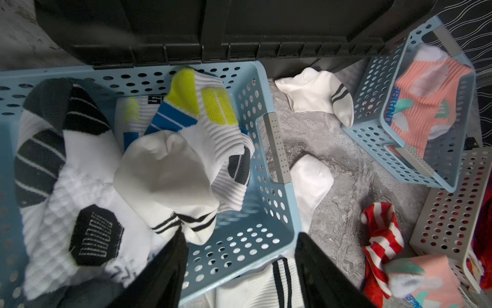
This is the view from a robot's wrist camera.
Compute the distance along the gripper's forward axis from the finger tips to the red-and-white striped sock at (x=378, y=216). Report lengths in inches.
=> approx. 6.8 inches
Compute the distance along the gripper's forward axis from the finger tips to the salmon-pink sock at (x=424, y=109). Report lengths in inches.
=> approx. 10.3 inches
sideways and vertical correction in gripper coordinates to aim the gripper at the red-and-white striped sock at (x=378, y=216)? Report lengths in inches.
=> right 10.2 inches / down 6.7 inches
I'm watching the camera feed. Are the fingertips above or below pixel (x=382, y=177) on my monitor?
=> below
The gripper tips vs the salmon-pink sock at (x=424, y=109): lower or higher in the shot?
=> lower
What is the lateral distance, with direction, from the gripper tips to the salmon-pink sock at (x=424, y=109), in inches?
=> right 13.8 inches
